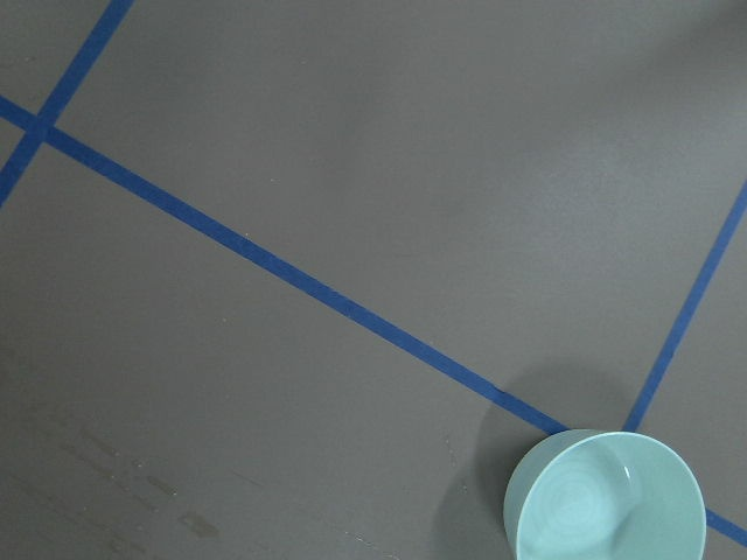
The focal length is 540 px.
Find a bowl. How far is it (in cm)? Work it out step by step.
Location: (592, 495)
Opposite edges: (505, 494), (700, 494)
Apparent size = 700 − 505 = 195 px
True size ≈ 11.3 cm
Depth = focal length × true size / apparent size = 540 × 11.3 / 195 = 31.3 cm
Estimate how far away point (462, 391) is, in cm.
32.4
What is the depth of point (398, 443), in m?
0.318
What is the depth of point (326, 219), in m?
0.312
